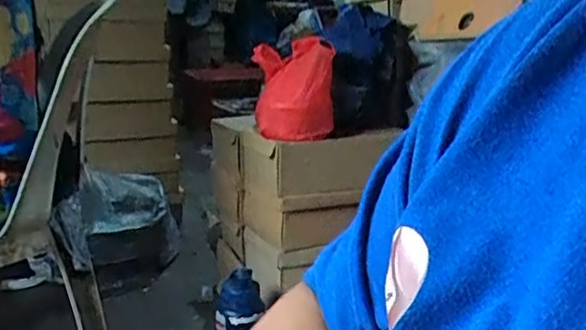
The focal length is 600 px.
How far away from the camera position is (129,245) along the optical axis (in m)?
1.636

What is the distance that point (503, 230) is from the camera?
0.203 metres

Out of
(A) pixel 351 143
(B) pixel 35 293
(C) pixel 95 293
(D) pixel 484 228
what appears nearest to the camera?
(D) pixel 484 228

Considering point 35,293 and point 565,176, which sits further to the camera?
point 35,293

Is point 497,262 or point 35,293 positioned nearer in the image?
point 497,262

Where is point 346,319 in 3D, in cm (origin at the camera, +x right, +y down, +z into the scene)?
(2.7, 7.9, 31.2)

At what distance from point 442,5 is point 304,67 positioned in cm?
26.6

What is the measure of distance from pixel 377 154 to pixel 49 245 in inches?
25.76

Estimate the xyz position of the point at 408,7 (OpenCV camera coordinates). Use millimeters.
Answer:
(220, -300, 1157)

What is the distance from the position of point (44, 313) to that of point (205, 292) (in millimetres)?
403

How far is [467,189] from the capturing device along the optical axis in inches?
8.57

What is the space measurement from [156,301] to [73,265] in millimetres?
498

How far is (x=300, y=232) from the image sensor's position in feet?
3.735

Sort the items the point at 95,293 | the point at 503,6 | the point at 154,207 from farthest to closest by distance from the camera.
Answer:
the point at 154,207, the point at 95,293, the point at 503,6

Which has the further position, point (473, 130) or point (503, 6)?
point (503, 6)

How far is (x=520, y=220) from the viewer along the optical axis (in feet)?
0.656

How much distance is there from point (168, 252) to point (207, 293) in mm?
213

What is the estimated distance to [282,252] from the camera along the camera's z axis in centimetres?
112.4

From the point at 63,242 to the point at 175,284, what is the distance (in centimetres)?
63.5

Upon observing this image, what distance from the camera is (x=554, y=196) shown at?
0.192 meters

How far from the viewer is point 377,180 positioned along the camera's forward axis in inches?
12.55

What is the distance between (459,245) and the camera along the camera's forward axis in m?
0.209

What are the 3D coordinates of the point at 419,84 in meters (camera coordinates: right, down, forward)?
(0.260, -0.165, 1.238)
